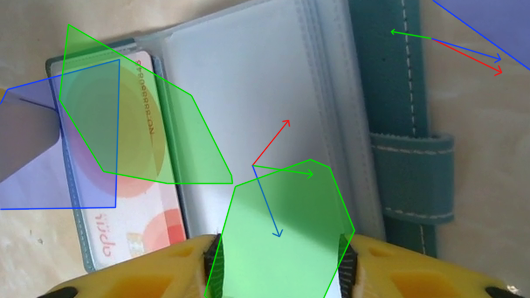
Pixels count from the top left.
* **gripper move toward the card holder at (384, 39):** right 1.0 in; up 2.1 in; forward 0.7 in
